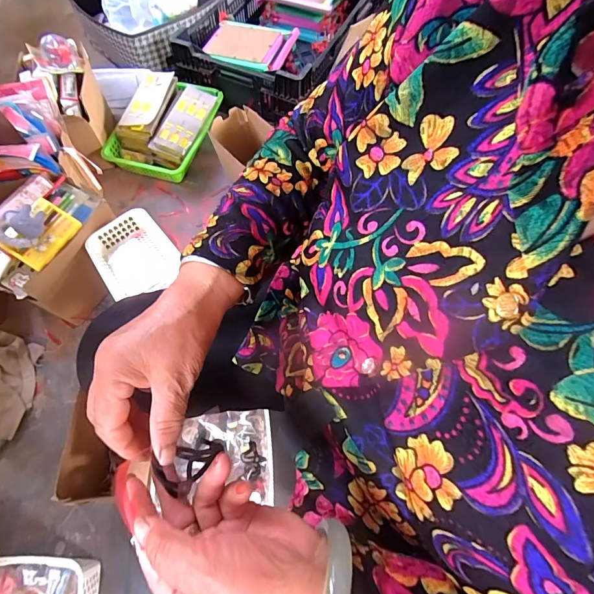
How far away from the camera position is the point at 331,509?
0.362 metres

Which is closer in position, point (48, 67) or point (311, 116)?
point (311, 116)

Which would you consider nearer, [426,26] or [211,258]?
[426,26]

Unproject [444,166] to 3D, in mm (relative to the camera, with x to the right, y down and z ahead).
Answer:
(75, -68, 193)

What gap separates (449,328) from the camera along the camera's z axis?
193 millimetres

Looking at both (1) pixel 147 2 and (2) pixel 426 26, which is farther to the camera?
(1) pixel 147 2

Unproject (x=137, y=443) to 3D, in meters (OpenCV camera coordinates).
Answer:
(-0.110, 0.098, 0.254)

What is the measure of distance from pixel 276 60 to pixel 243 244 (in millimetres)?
903

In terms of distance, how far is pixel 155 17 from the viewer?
3.508 feet

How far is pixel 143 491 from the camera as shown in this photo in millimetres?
253

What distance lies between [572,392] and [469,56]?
148 mm

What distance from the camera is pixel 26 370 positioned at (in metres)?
0.771

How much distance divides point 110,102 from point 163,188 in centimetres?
43.4

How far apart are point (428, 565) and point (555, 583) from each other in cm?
9.3

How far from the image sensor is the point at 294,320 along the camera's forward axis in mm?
384

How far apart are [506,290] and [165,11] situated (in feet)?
4.367

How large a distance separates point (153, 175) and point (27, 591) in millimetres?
873

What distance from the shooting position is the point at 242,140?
906 mm

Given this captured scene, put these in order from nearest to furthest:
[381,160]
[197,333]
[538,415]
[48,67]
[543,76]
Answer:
[543,76], [538,415], [381,160], [197,333], [48,67]

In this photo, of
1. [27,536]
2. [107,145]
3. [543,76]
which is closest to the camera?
[543,76]

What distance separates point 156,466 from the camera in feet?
0.813

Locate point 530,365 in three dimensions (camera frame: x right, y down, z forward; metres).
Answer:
(0.096, 0.027, 0.167)

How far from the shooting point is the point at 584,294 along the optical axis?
0.155 metres
